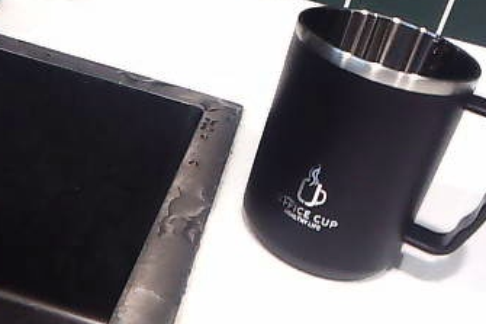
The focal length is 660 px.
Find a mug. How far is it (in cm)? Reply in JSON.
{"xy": [373, 95], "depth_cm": 26.9}
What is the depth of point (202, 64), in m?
0.52
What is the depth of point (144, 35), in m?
0.55
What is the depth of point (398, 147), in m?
0.28
